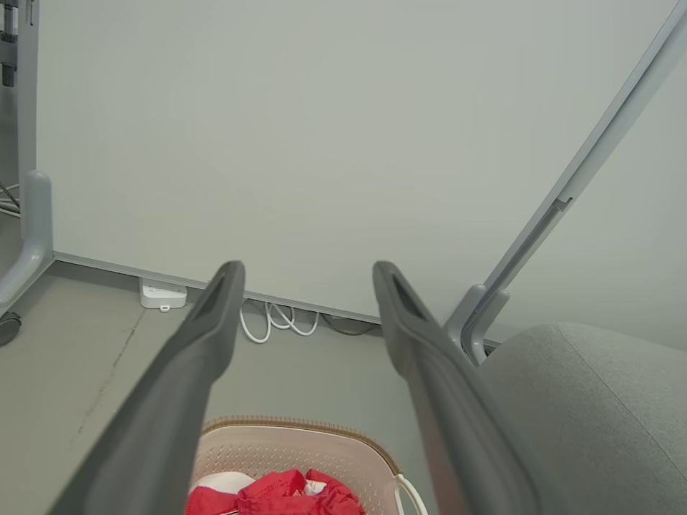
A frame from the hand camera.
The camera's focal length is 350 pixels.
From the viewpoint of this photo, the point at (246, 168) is 618 mm away.
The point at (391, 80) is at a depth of 581 mm.
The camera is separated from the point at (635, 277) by 946 mm.
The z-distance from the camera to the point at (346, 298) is 831 mm.
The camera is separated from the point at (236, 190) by 638 mm.
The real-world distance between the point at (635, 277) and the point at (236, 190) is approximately 1034 mm.
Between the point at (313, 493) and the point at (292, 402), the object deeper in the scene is the point at (292, 402).
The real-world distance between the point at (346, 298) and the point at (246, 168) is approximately 380 mm.
